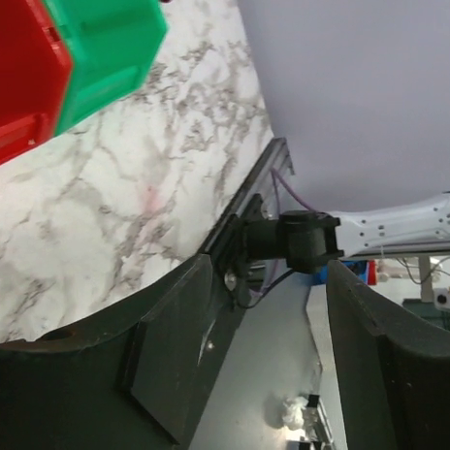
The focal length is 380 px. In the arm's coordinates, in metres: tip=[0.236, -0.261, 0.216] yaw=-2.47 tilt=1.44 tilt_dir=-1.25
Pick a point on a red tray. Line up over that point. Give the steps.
Red tray: at (18, 56)
Spot straight below the gripper: left of the picture
Gap right in the picture ≈ -0.026 m (measured parallel to the ground, though from here the point appears right of the landing spot)
Gap up in the picture ≈ 0.128 m
Picture right, in the arm's axes = (cos(yaw), sin(yaw)) = (cos(-2.47), sin(-2.47)) = (-0.783, -0.622)
Picture up, in the arm's axes = (-sin(yaw), cos(yaw)) = (0.622, -0.783)
Move = gap right × picture right + gap up × picture up = -0.026 × (-0.783, -0.622) + 0.128 × (0.622, -0.783) = (0.100, -0.084) m
Goal = tip + move = (0.236, -0.261) + (0.100, -0.084) = (0.336, -0.345) m
Length of the move = √(0.100² + (-0.084)²) = 0.131 m
Already lined up (within 0.02 m)? 0.131 ≥ 0.02, so no
